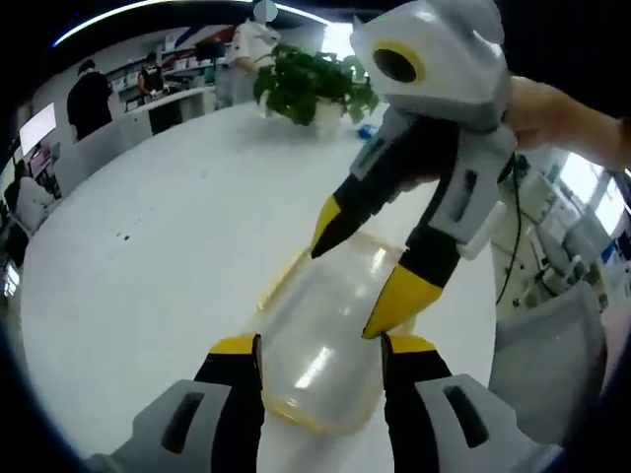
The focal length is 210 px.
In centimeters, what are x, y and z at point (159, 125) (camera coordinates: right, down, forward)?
(-249.2, -170.4, 213.3)

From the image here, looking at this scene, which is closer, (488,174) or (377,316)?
(488,174)

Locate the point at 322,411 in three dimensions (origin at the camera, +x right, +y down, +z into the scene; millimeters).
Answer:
(1, 164, 146)

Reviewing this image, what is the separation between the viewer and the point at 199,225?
289 millimetres

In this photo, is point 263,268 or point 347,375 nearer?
point 347,375

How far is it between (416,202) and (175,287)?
17.56 inches

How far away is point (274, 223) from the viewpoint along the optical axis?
0.310m

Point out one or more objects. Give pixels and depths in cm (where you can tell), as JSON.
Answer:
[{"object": "grey chair", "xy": [542, 345]}, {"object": "potted plant", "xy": [311, 89], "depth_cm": 43.5}, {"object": "clear plastic container", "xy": [320, 340]}, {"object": "round white table", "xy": [148, 256], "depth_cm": 23.2}]

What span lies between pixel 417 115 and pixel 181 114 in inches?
139.32

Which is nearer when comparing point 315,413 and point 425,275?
point 425,275

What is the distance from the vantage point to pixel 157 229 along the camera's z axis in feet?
0.886

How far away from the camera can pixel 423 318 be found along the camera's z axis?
225 mm

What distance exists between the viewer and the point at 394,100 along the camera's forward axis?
10.0 cm

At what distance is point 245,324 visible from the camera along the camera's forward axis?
0.655ft

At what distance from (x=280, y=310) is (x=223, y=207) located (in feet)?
0.675

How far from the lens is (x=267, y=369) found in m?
0.171

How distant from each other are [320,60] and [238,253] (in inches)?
21.06

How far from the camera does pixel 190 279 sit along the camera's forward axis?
22.4 cm
